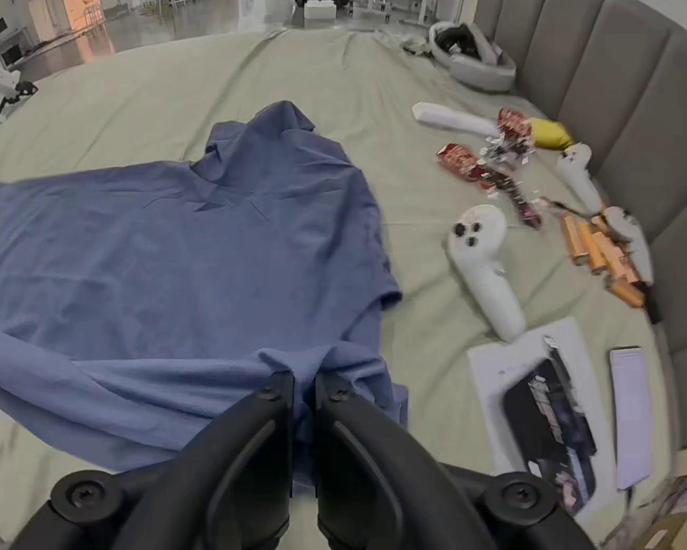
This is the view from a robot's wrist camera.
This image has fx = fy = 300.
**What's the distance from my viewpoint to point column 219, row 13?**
261.7 centimetres.

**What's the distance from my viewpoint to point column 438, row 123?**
40.9 centimetres.

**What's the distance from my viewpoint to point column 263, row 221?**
28.8 centimetres.

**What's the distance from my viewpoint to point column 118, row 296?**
22.5 centimetres.

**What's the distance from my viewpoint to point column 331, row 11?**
226.1 centimetres.

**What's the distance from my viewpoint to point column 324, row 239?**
28.2 centimetres.

